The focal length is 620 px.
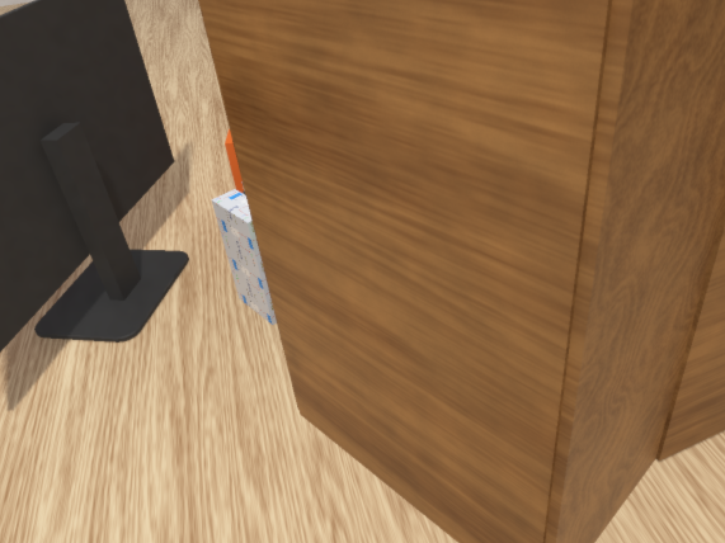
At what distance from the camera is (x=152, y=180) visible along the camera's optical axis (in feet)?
3.577

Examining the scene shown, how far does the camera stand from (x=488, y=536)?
0.563 meters

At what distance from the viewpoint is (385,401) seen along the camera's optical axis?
1.911ft

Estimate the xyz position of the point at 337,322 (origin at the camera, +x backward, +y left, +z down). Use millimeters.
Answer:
(-576, 23, 47)

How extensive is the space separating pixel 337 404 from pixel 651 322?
1.107ft

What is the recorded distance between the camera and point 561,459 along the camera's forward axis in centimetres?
43.5

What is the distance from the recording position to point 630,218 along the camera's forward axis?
1.123 ft

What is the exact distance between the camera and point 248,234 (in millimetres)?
817

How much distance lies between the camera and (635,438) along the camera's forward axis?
0.558 metres

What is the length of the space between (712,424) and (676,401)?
97 millimetres

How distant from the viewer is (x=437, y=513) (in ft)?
2.027

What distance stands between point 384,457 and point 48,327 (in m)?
0.580

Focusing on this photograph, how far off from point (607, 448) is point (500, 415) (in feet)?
0.360

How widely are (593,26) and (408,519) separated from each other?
52.3 cm

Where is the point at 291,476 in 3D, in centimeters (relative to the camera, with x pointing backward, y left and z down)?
(-69.8, 7.9, 22.7)

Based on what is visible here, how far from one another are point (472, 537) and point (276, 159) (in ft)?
1.279

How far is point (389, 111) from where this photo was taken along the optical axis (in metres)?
0.385

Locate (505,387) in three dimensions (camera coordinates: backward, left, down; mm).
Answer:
(-436, -100, 81)
